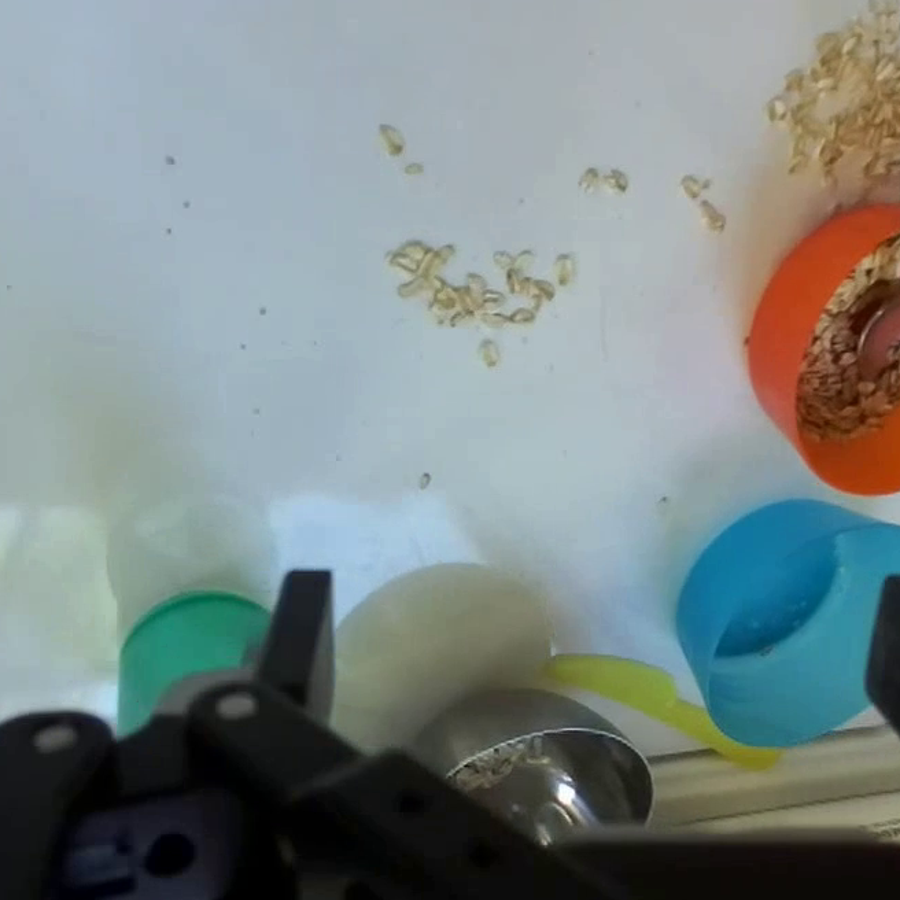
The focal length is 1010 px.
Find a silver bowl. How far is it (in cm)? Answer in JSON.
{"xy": [533, 786], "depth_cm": 46.9}
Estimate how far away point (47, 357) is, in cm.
33.1
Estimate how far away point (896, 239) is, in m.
0.39
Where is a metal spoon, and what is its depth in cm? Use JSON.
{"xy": [892, 313], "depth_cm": 40.9}
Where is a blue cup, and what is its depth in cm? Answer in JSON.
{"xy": [777, 601], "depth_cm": 48.7}
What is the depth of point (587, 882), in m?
0.08
